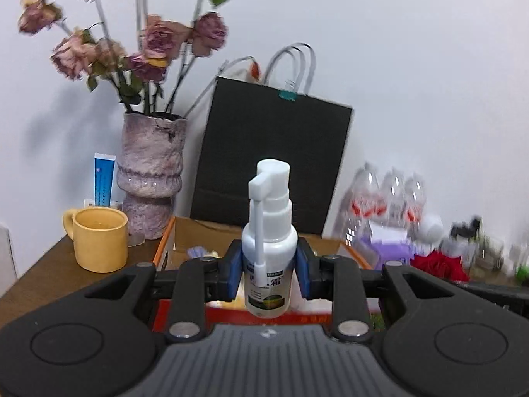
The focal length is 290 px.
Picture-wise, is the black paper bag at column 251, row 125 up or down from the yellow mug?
up

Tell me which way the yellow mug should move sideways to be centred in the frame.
right

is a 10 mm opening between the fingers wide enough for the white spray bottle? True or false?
false

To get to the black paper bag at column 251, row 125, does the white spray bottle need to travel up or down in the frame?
up

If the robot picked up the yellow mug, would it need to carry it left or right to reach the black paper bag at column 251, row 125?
right

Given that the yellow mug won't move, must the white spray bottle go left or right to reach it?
left

